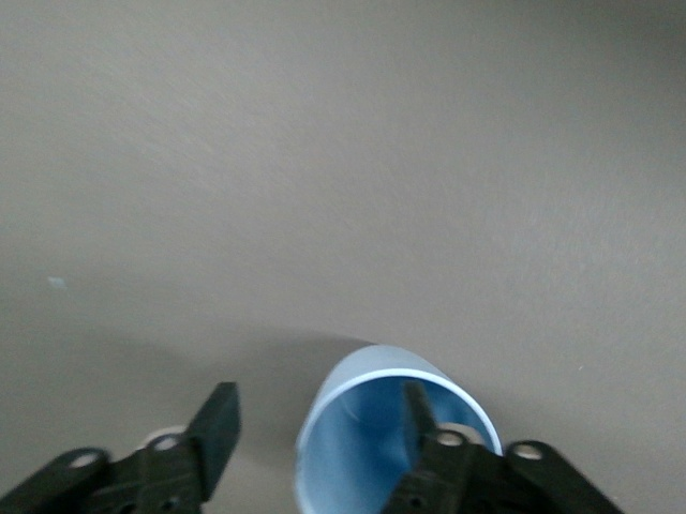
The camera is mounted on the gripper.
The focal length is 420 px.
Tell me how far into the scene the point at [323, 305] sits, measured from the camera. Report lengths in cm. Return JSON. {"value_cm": 26.1}
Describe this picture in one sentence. Two black gripper fingers reach in from the bottom edge, one of them inside the opening of a light blue cup on a plain grey surface.
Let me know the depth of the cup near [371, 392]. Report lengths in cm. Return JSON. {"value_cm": 25.6}
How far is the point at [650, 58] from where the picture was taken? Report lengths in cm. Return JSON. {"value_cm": 26.4}
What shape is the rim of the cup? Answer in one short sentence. The rim of the cup is round.
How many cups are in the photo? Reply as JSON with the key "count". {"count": 1}
